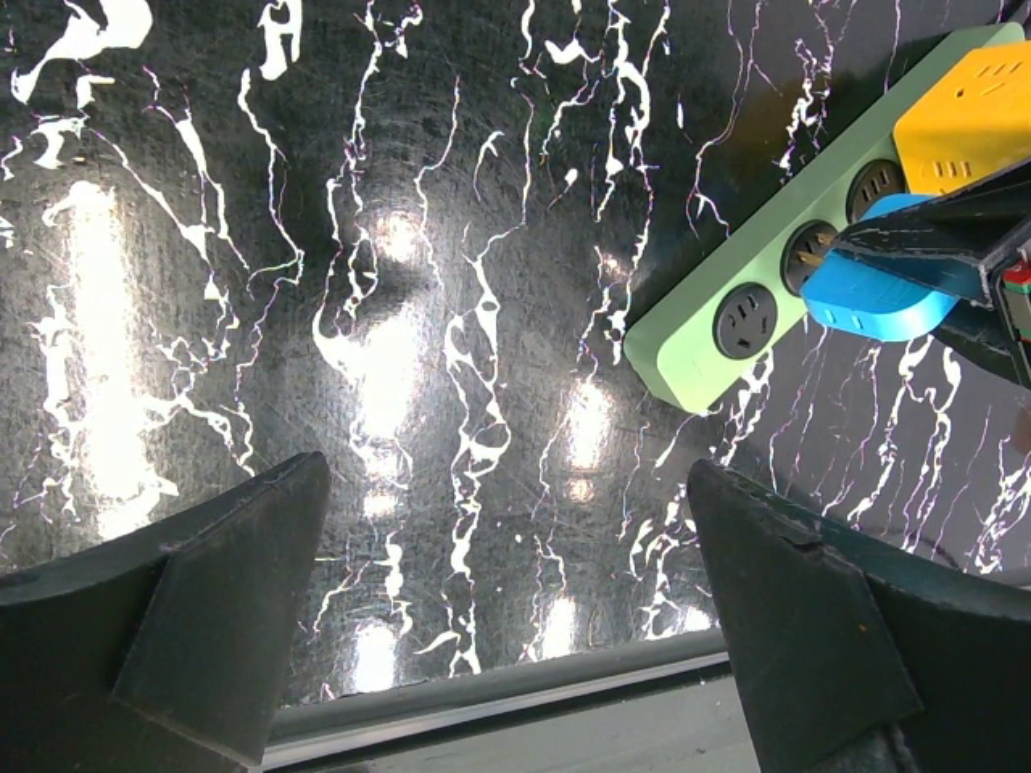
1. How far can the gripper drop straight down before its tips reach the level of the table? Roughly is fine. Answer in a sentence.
The drop is 13 centimetres.
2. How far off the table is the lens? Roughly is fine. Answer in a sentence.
The camera is at 26 centimetres.
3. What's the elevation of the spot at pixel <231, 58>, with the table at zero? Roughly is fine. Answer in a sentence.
It's 0 centimetres up.
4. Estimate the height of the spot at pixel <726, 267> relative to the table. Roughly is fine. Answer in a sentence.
It's 2 centimetres up.
